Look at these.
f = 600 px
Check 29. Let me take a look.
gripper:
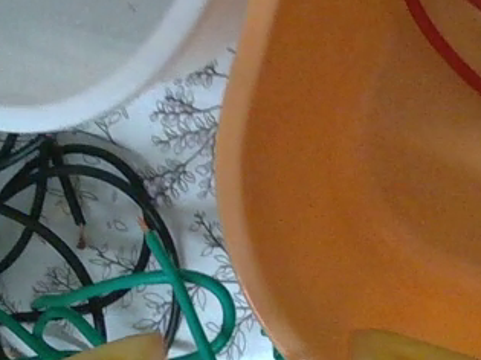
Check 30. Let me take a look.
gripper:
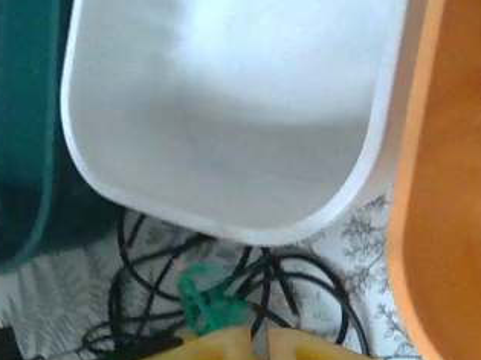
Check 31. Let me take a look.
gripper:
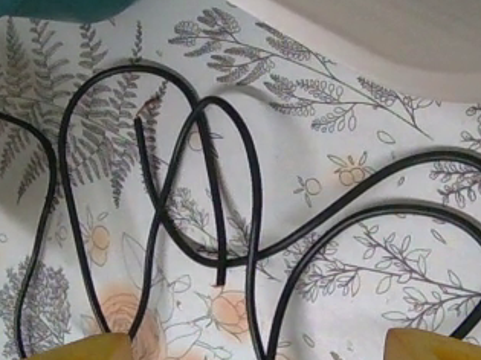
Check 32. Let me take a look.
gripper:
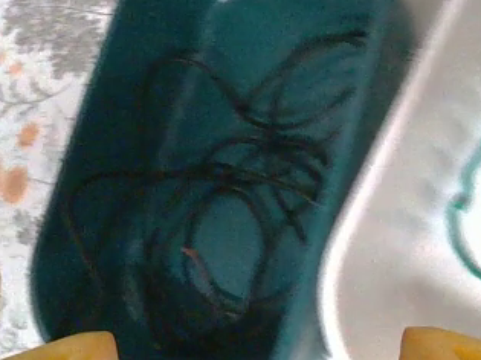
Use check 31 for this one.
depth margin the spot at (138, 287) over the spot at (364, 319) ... 5 centimeters
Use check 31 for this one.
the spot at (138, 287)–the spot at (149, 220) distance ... 3 centimeters
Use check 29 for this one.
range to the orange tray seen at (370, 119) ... 16 centimeters
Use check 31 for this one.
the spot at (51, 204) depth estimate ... 28 centimeters
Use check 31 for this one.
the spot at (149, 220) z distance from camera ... 25 centimeters
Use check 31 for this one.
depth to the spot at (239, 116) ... 21 centimeters
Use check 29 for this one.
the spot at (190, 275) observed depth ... 19 centimeters
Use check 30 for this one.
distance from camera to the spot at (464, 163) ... 21 centimeters
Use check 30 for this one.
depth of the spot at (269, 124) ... 29 centimeters
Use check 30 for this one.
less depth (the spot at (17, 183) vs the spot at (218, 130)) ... the spot at (218, 130)
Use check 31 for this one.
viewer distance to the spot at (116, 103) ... 25 centimeters
